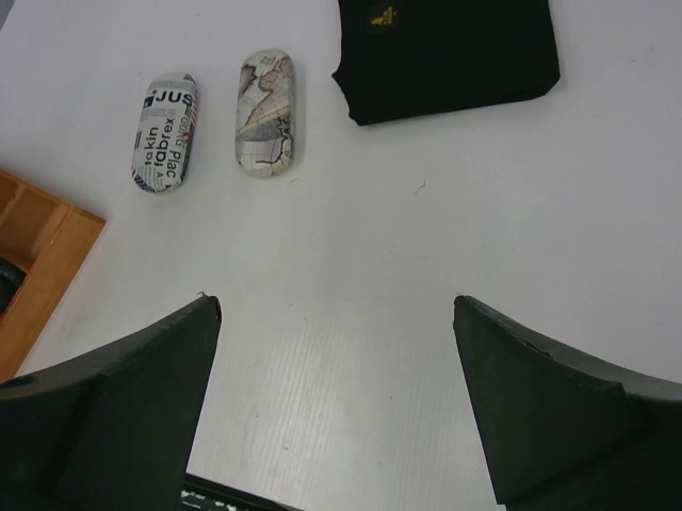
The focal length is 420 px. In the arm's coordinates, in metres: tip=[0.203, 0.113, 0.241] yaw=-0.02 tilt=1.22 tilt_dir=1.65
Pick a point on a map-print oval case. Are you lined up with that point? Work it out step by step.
Map-print oval case: pixel (266, 79)
Going straight down, the gripper lands at: (409, 355)
Gap right in the image: about -0.134 m
Gap up in the image: about 0.296 m
Image right, in the arm's axes = (cos(yaw), sin(yaw)) = (cos(-0.02), sin(-0.02)) = (1.000, -0.020)
Image up, in the arm's axes = (-sin(yaw), cos(yaw)) = (0.020, 1.000)
Move = gap right * image right + gap up * image up = -0.134 * (1.000, -0.020) + 0.296 * (0.020, 1.000) = (-0.128, 0.299) m
Target = tip + move = (0.203, 0.113) + (-0.128, 0.299) = (0.075, 0.412) m
Length of the move = sqrt((-0.128)^2 + 0.299^2) = 0.325 m
Lined up (within 0.02 m)? 0.325 >= 0.02, so no
